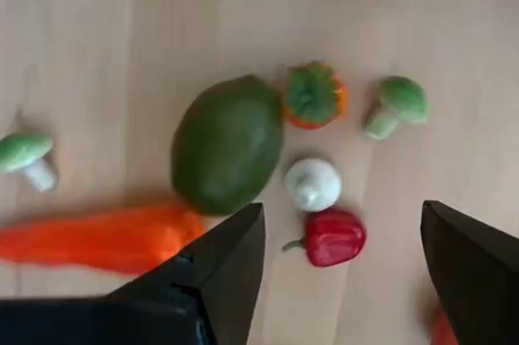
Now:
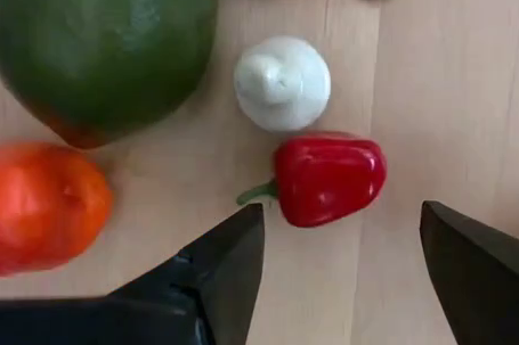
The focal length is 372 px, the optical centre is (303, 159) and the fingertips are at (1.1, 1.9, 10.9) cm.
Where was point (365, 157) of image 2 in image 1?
[355, 231]
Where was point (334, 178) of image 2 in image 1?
[337, 241]
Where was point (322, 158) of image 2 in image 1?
[331, 231]
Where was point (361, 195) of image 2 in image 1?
[351, 252]
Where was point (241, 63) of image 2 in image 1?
[291, 170]
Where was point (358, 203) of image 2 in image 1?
[349, 256]
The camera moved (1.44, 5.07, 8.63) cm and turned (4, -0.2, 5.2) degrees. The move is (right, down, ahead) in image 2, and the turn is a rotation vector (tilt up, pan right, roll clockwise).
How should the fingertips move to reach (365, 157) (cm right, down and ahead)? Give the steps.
Match in image 1: (355, 231)
Lens distortion: small
Corrected for the turn = (355, 231) rotated by (-4, 0.2, -5.2) degrees = (365, 253)
Shift in y = 253 - 157 = 96 px
Pixels from centre = 253 - 159 = 94 px
Depth = (focal length * move down - pixels from centre * move ahead) / shift = (372 * 5.07 - 94 * 8.63) / 96 = (1886.04 - 811.22) / 96 = 1074.82 / 96 = 11.2 cm
Right of the camera = (x - centre x) * depth / focal length = (365 - 303) * 11.2 / 372 = 1.9 cm
Down from the camera = (y - centre y) * depth / focal length = (157 - 159) * 11.2 / 372 = -0.1 cm
From the fingertips = (right, down, depth) - fingertips = (1.9, -0.1, 11.2) - (1.1, 1.9, 10.9) = (0.8, -2.0, 0.3) cm
Would the fingertips close on that exact spot? maybe
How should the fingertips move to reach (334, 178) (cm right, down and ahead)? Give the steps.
Match in image 1: (337, 241)
Lens distortion: small
Corrected for the turn = (337, 241) rotated by (-4, 0.2, -5.2) degrees = (348, 265)
Shift in y = 265 - 178 = 87 px
Pixels from centre = 265 - 159 = 106 px
Depth = (focal length * move down - pixels from centre * move ahead) / shift = (372 * 5.07 - 106 * 8.63) / 87 = (1886.04 - 914.78) / 87 = 971.26 / 87 = 11.2 cm
Right of the camera = (x - centre x) * depth / focal length = (334 - 303) * 11.2 / 372 = 0.9 cm
Down from the camera = (y - centre y) * depth / focal length = (178 - 159) * 11.2 / 372 = 0.6 cm
From the fingertips = (right, down, depth) - fingertips = (0.9, 0.6, 11.2) - (1.1, 1.9, 10.9) = (-0.2, -1.3, 0.3) cm
Would the fingertips close on that exact spot? maybe
